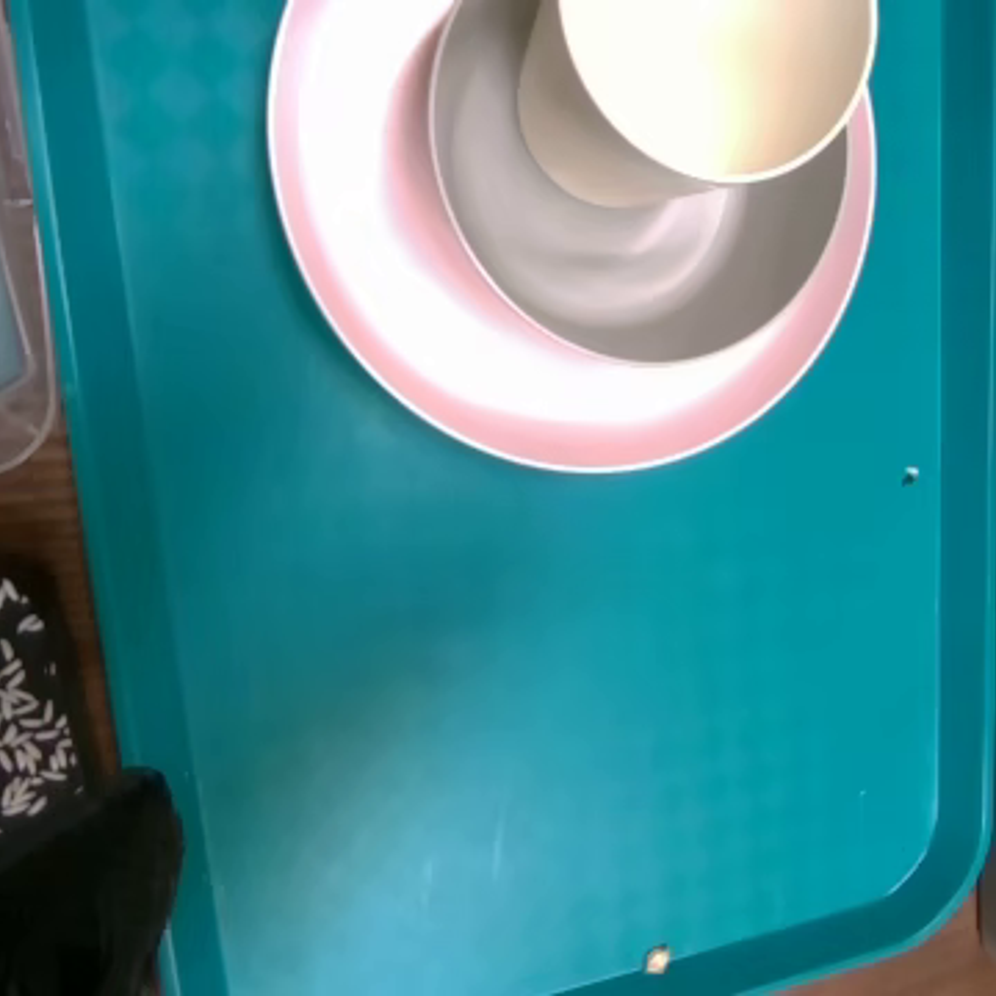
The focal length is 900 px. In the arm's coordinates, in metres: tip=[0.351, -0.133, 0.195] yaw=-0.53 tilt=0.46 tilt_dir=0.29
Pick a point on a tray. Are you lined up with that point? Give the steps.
Tray: at (563, 720)
Going straight down, the gripper lands at: (403, 528)
Gap right in the image ~ 0.052 m
Gap up in the image ~ -0.068 m
Image right, in the arm's axes = (cos(yaw), sin(yaw)) = (cos(-0.53), sin(-0.53)) = (0.863, -0.506)
Image up, in the arm's axes = (-sin(yaw), cos(yaw)) = (0.506, 0.863)
Move = gap right * image right + gap up * image up = 0.052 * (0.863, -0.506) + (-0.068) * (0.506, 0.863) = (0.010, -0.085) m
Target = tip + move = (0.351, -0.133) + (0.010, -0.085) = (0.361, -0.218) m
Distance to move = sqrt(0.010**2 + (-0.085)**2) = 0.086 m
Lined up (within 0.02 m)? 0.086 >= 0.02, so no
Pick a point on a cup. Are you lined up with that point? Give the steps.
Cup: at (684, 95)
Going straight down, the gripper lands at: (403, 528)
Gap right in the image ~ 0.051 m
Gap up in the image ~ 0.109 m
Image right, in the arm's axes = (cos(yaw), sin(yaw)) = (cos(-0.53), sin(-0.53)) = (0.863, -0.506)
Image up, in the arm's axes = (-sin(yaw), cos(yaw)) = (0.506, 0.863)
Move = gap right * image right + gap up * image up = 0.051 * (0.863, -0.506) + 0.109 * (0.506, 0.863) = (0.099, 0.068) m
Target = tip + move = (0.351, -0.133) + (0.099, 0.068) = (0.450, -0.065) m
Distance to move = sqrt(0.099**2 + 0.068**2) = 0.120 m
Lined up (within 0.02 m)? 0.120 >= 0.02, so no
